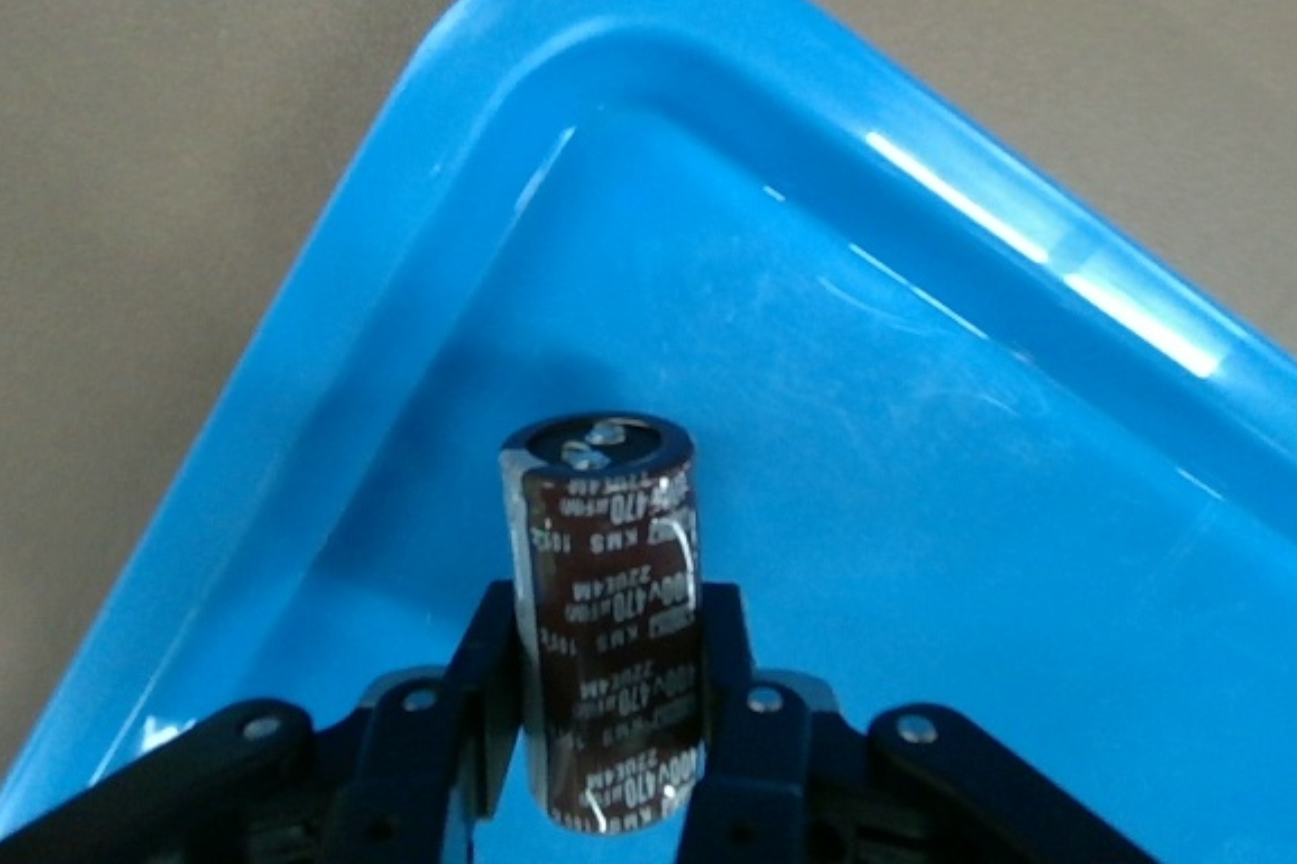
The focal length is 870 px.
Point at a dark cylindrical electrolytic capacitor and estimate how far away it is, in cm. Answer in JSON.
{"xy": [600, 629], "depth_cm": 12.7}
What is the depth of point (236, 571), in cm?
13.6
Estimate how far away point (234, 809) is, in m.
0.100
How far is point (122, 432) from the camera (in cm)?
15.9
